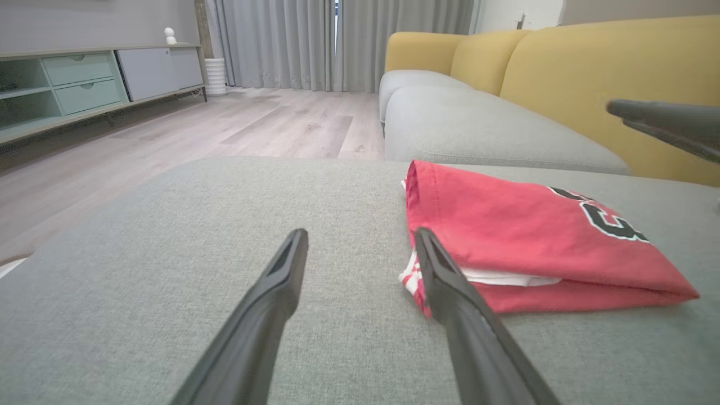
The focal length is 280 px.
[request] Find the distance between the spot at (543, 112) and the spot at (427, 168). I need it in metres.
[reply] 1.117
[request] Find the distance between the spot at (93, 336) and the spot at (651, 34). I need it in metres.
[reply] 1.187
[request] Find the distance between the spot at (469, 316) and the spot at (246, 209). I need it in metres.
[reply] 0.279
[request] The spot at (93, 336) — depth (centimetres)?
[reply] 17.4
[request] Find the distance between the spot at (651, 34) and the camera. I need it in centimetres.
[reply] 65.7
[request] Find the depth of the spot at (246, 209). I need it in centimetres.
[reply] 30.1
